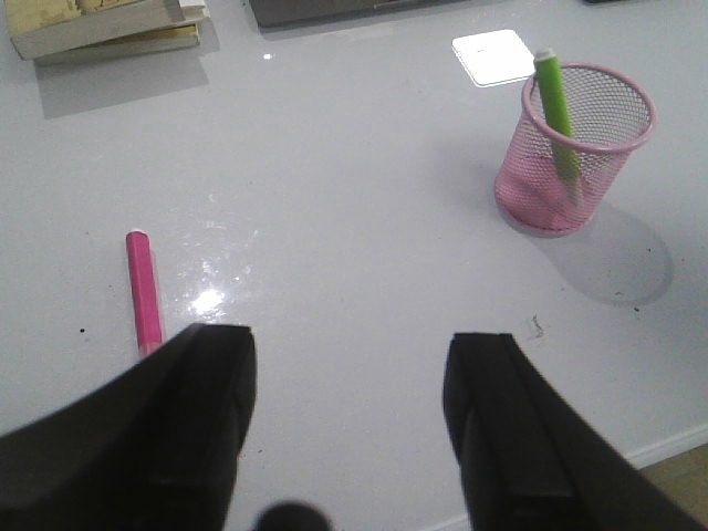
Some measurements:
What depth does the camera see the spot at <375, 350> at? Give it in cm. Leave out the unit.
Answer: 36.9
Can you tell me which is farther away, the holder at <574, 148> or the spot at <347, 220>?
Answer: spot at <347, 220>
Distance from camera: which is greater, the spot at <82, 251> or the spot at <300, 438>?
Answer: spot at <82, 251>
